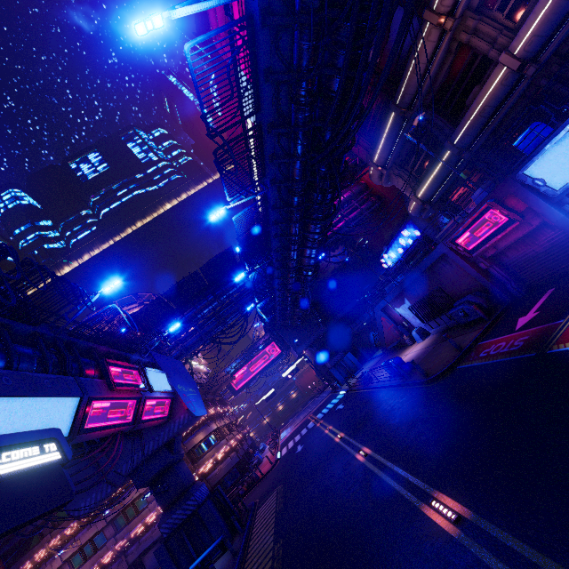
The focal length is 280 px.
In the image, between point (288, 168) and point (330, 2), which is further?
point (288, 168)

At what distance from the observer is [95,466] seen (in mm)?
20141

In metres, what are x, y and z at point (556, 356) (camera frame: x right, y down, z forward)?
(8.14, 2.16, 8.50)

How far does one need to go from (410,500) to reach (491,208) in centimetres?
1207

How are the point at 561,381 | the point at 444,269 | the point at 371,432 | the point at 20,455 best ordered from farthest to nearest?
the point at 444,269 > the point at 371,432 > the point at 561,381 > the point at 20,455

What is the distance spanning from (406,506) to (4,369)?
13052 millimetres

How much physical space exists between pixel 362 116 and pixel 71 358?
15133 mm

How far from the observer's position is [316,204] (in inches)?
623

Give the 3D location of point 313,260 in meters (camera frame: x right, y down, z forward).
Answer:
(2.29, -1.94, 22.55)

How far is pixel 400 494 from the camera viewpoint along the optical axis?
28.7 feet

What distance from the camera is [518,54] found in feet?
42.7

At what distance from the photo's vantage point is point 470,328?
16594 mm

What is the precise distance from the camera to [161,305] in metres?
29.2

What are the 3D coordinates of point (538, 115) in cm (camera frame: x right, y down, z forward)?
(1322, -882, 1482)

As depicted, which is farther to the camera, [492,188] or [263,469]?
[263,469]

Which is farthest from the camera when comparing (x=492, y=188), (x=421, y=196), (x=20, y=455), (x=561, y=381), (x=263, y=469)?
(x=263, y=469)

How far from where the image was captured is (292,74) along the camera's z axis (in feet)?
30.3

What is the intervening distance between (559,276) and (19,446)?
20074 mm

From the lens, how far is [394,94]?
64.1 feet

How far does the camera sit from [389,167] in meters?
23.6

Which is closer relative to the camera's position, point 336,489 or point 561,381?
point 561,381

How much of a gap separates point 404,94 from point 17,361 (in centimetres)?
2388

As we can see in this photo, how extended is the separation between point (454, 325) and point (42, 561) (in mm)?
46080
